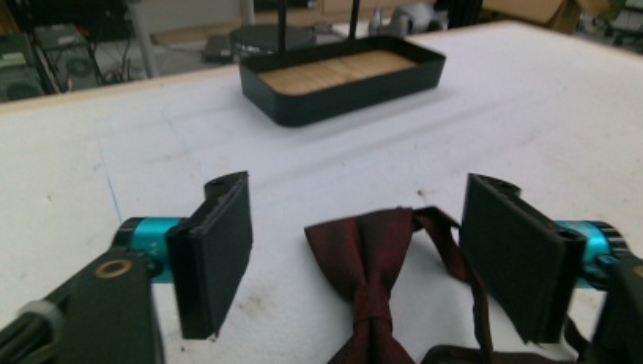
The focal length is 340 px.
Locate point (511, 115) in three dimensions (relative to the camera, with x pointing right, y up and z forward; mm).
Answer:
(181, 63, 322)

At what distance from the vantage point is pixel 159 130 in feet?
0.896

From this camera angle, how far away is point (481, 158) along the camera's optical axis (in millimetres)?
263

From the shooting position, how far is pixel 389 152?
10.42 inches

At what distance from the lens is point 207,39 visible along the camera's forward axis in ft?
7.830

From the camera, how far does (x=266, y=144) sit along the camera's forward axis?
264mm

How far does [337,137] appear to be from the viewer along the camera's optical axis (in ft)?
0.906

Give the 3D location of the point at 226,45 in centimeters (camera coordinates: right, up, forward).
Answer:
(-62.1, 89.4, 222.0)

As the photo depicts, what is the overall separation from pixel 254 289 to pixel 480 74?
1.204 feet

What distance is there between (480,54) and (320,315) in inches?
17.42

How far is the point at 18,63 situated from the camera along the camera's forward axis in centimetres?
106.2

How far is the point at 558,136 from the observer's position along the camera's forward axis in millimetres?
296

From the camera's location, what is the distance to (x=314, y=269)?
176 mm

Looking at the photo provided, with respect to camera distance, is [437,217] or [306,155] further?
[306,155]

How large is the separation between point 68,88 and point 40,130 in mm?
1326

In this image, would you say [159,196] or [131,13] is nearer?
[159,196]

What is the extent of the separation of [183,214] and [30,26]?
8.753ft

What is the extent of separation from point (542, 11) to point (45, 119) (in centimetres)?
202.3

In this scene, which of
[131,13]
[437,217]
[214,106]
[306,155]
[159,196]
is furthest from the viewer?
[131,13]

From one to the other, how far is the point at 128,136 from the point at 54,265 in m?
0.122

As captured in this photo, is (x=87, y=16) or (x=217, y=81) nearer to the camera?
(x=217, y=81)

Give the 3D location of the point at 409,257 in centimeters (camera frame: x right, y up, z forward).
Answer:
(4.8, -4.1, 18.6)

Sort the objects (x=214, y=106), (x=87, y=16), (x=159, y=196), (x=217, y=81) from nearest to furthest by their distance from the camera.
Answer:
(x=159, y=196) < (x=214, y=106) < (x=217, y=81) < (x=87, y=16)
